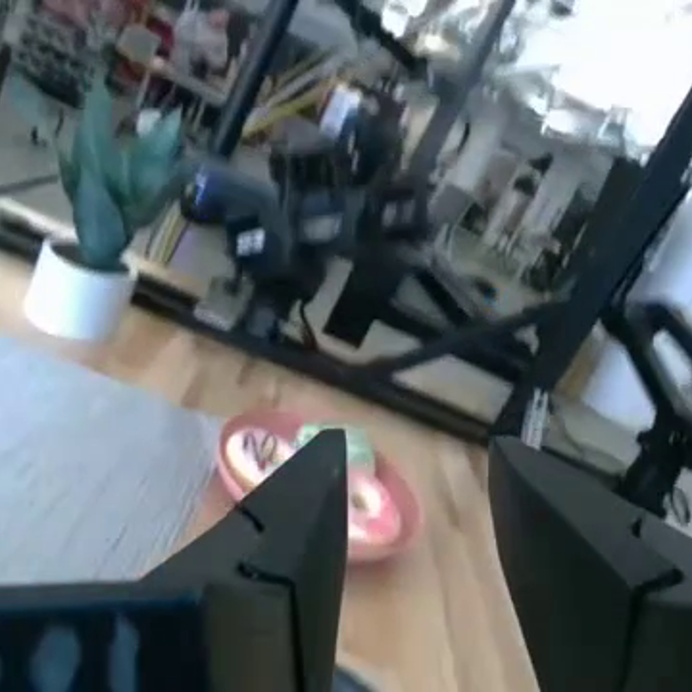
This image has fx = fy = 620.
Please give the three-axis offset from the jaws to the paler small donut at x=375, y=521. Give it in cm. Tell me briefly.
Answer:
0.7 cm left, 25.8 cm down and 34.8 cm forward to reach the paler small donut at x=375, y=521.
